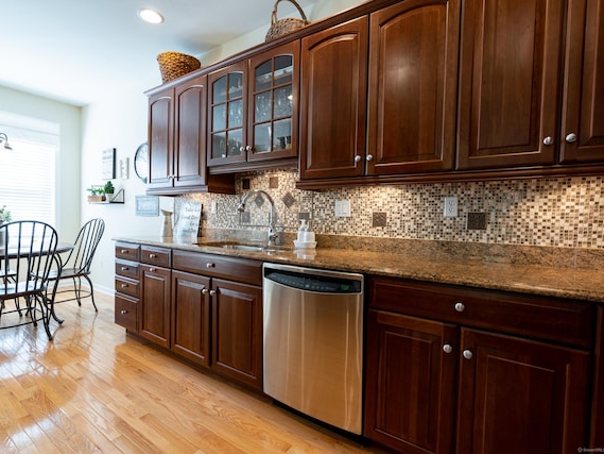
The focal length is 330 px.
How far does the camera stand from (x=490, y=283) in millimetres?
1204

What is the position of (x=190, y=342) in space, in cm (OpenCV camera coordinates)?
(-77, 80, 223)

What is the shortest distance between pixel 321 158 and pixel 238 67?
1043mm

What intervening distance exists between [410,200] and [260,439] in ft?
5.01

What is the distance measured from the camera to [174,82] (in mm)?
2782

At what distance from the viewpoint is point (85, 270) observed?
3.49m

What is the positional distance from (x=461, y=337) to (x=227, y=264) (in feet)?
4.29

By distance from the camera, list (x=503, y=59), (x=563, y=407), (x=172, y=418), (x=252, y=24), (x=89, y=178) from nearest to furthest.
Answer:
(x=563, y=407)
(x=503, y=59)
(x=172, y=418)
(x=252, y=24)
(x=89, y=178)

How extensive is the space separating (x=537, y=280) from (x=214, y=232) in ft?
8.07

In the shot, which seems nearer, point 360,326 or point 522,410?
point 522,410

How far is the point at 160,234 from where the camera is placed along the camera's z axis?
3523 mm

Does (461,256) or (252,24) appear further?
(252,24)

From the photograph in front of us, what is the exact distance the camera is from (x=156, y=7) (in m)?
2.40

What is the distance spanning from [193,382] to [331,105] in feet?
6.41

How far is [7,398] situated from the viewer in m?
1.85

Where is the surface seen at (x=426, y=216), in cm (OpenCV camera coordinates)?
(72, -6, 192)

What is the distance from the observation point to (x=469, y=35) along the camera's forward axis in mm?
1498

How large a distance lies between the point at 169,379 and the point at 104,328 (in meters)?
1.33

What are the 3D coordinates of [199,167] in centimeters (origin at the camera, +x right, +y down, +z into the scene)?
(-84, -48, 264)

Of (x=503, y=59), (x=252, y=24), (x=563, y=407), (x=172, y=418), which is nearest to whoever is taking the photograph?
(x=563, y=407)

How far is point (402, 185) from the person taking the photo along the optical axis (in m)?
2.00

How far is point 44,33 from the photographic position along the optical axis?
108 inches

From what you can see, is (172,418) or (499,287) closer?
(499,287)
